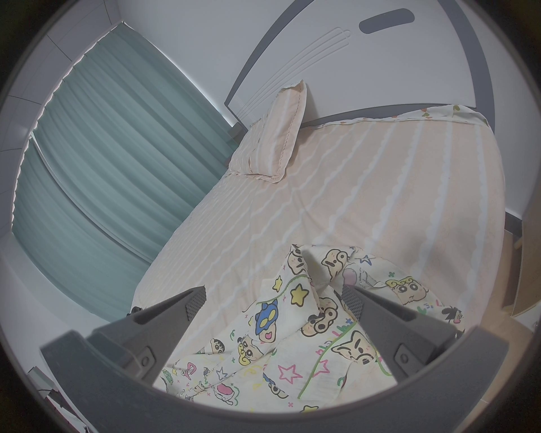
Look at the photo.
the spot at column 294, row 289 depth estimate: 0.150 meters
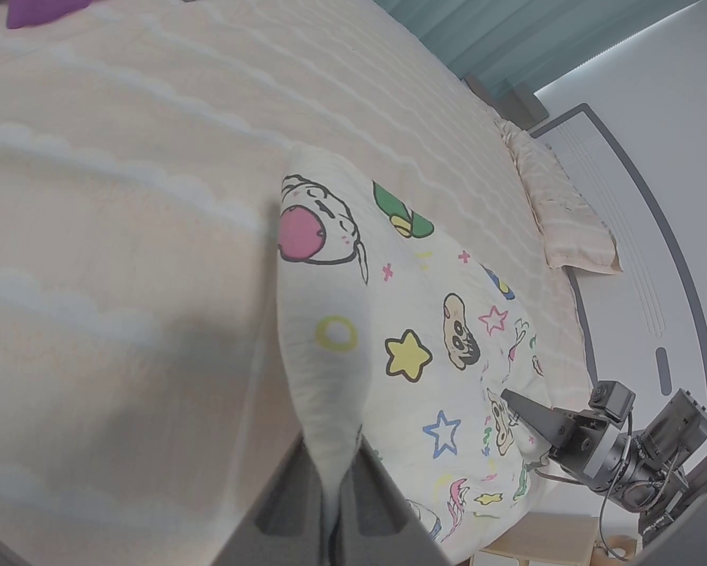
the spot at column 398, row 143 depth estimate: 0.305 meters
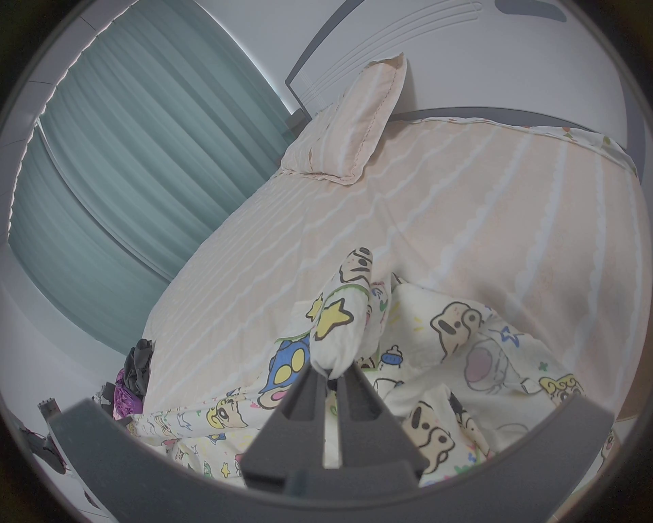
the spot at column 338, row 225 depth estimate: 0.296 meters
